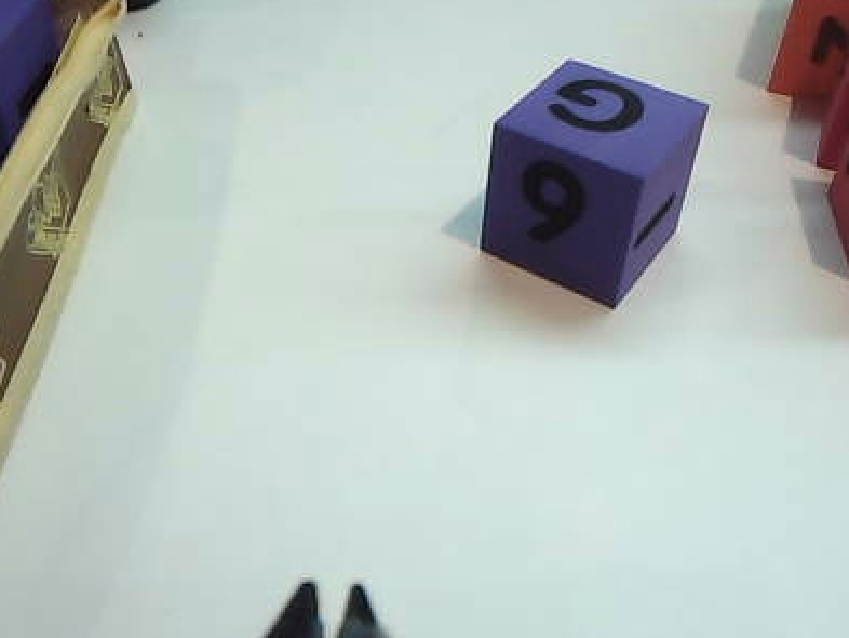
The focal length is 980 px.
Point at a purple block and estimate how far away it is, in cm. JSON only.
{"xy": [595, 150], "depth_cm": 28.4}
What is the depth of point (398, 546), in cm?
23.5
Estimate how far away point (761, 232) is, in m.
0.340
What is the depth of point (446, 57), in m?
0.429
